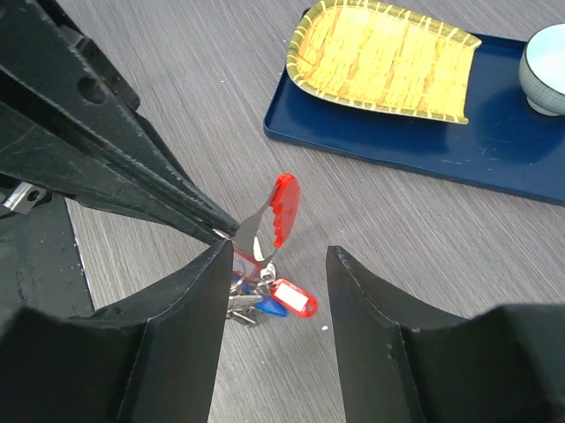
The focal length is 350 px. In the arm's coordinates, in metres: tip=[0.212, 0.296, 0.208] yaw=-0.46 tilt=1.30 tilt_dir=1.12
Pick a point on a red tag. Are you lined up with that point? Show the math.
Red tag: at (295, 299)
Spot straight below the gripper: (285, 312)
Gap right in the image ≈ 0.009 m
Gap up in the image ≈ 0.009 m
Image right, in the arm's axes = (cos(yaw), sin(yaw)) = (cos(-0.46), sin(-0.46)) = (0.896, -0.444)
Image up, in the arm's axes = (-sin(yaw), cos(yaw)) = (0.444, 0.896)
Move = gap right × image right + gap up × image up = 0.009 × (0.896, -0.444) + 0.009 × (0.444, 0.896) = (0.012, 0.004) m
Target = tip + move = (0.212, 0.296) + (0.012, 0.004) = (0.224, 0.300) m
Distance to move = √(0.012² + 0.004²) = 0.013 m
Lined up (within 0.02 m)? 0.013 < 0.02, so yes
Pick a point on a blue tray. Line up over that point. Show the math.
Blue tray: at (508, 150)
Spot straight below the gripper: (285, 312)
Gap right in the image ≈ 0.246 m
Gap up in the image ≈ 0.175 m
Image right, in the arm's axes = (cos(yaw), sin(yaw)) = (cos(-0.46), sin(-0.46)) = (0.896, -0.444)
Image up, in the arm's axes = (-sin(yaw), cos(yaw)) = (0.444, 0.896)
Move = gap right × image right + gap up × image up = 0.246 × (0.896, -0.444) + 0.175 × (0.444, 0.896) = (0.298, 0.048) m
Target = tip + move = (0.212, 0.296) + (0.298, 0.048) = (0.510, 0.344) m
Distance to move = √(0.298² + 0.048²) = 0.302 m
Lined up before the move (within 0.02 m)? 0.302 ≥ 0.02, so no
